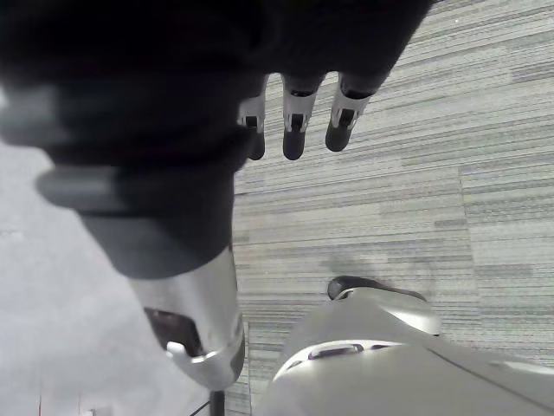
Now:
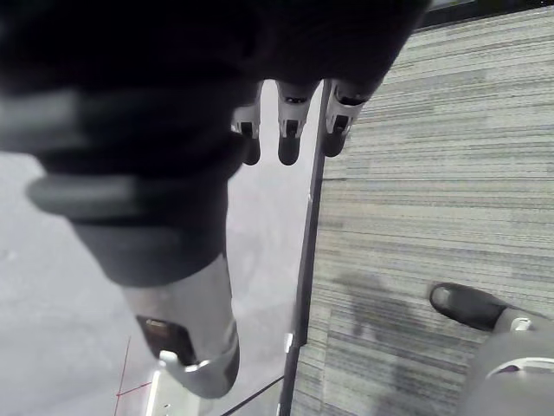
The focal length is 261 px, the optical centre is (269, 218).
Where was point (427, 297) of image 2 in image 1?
[326, 293]
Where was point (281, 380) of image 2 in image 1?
[207, 405]
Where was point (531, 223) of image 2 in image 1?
[395, 212]
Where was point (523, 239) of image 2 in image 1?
[391, 228]
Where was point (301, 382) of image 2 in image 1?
[231, 401]
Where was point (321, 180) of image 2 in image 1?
hidden
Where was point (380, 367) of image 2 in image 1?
hidden
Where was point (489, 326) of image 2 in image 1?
hidden
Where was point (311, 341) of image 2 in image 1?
hidden
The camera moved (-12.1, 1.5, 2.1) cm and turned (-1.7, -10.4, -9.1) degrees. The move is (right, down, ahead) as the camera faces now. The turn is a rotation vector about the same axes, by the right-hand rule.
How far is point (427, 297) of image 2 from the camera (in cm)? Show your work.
Match in image 1: (326, 293)
Lens distortion: small
Corrected for the turn = (326, 293) rotated by (1.7, 10.4, 9.1) degrees = (364, 301)
Shift in x = 364 - 427 = -63 px
Pixels from centre = 364 - 269 = 95 px
Depth = (focal length * move right - pixels from centre * move ahead) / shift = (261 * (-12.1) - 95 * 2.1) / (-63) = (-3158.1 - 199.5) / (-63) = -3357.6 / (-63) = 53.3 cm
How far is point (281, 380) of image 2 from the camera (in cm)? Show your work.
Match in image 1: (207, 405)
Lens distortion: small
Corrected for the turn = (207, 405) rotated by (1.7, 10.4, 9.1) degrees = (230, 380)
Shift in x = 230 - 281 = -51 px
Pixels from centre = 230 - 269 = -39 px
Depth = (focal length * move right - pixels from centre * move ahead) / shift = (261 * (-12.1) - (-39) * 2.1) / (-51) = (-3158.1 - (-81.9)) / (-51) = -3076.2 / (-51) = 60.3 cm
